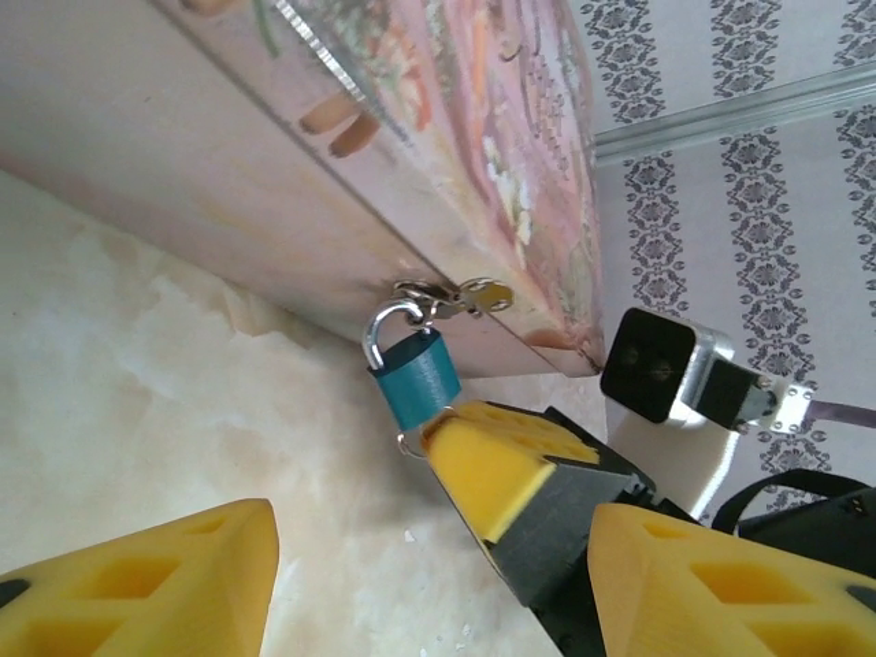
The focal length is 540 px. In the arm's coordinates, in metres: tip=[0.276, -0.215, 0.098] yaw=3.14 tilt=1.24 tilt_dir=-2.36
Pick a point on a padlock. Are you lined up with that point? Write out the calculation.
Padlock: pixel (415, 375)
Going straight down, the gripper lands at: (121, 512)
Gap right in the image ≈ 0.051 m
Gap up in the image ≈ 0.039 m
Image right, in the arm's axes = (cos(yaw), sin(yaw)) = (cos(3.14), sin(3.14)) = (-1.000, 0.002)
Image up, in the arm's axes = (-sin(yaw), cos(yaw)) = (-0.002, -1.000)
Move = gap right * image right + gap up * image up = 0.051 * (-1.000, 0.002) + 0.039 * (-0.002, -1.000) = (-0.051, -0.039) m
New position = tip + move = (0.276, -0.215) + (-0.051, -0.039) = (0.225, -0.254) m
Length of the move = sqrt((-0.051)^2 + (-0.039)^2) = 0.064 m
Lined up (within 0.02 m)? 0.064 >= 0.02, so no
